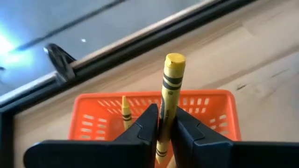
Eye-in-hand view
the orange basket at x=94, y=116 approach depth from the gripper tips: 52 millimetres
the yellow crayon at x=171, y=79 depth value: 67 millimetres
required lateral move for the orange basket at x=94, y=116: Left
